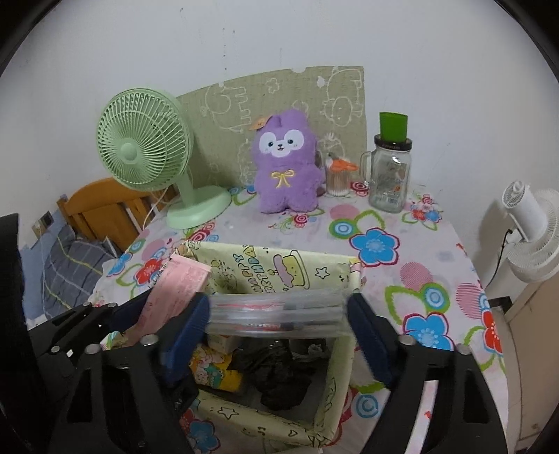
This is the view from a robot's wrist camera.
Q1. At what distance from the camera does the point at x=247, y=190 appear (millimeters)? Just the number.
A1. 534

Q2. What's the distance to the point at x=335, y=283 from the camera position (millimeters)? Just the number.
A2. 197

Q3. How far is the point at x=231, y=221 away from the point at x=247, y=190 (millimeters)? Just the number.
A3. 134

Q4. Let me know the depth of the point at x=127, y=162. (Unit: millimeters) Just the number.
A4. 299

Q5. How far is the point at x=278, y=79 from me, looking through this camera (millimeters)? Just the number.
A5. 373

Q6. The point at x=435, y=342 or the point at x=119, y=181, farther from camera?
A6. point at x=119, y=181

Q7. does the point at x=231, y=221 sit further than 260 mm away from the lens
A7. Yes

